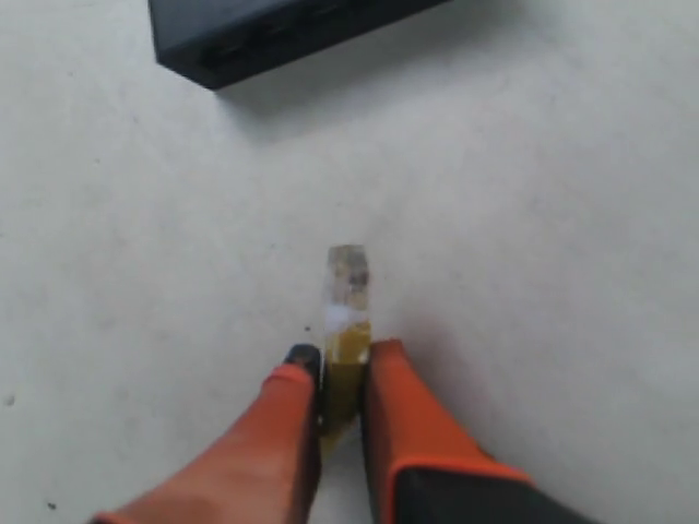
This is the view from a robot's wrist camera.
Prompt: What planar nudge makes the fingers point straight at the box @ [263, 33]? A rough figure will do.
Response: left 2 centimeters; up 7 centimeters

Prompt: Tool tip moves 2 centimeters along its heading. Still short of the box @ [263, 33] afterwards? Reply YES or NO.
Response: YES

